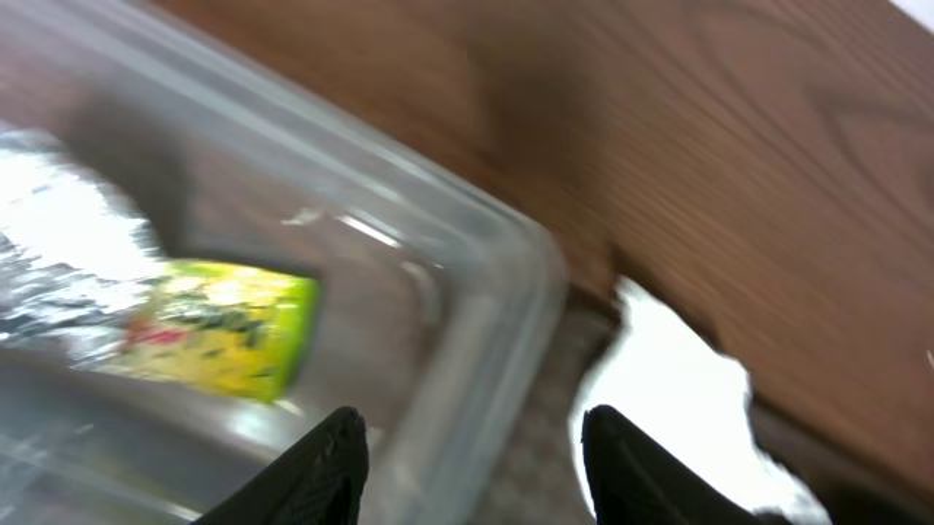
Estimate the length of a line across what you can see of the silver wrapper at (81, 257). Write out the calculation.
Actual size ≈ 8.1 cm
Endpoints: (81, 166), (81, 366)
Apparent size = 366 - 166 = 200 px
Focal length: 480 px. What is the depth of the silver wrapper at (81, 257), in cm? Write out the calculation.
Depth = focal length × actual size / apparent size = 480 × 8.1 / 200 = 19.4 cm
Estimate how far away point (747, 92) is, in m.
0.292
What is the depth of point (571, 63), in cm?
26.9
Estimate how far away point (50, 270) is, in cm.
18.5
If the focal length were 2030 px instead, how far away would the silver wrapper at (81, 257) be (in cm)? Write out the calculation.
Depth = focal length × actual size / apparent size = 2030 × 8.1 / 200 = 82.2 cm
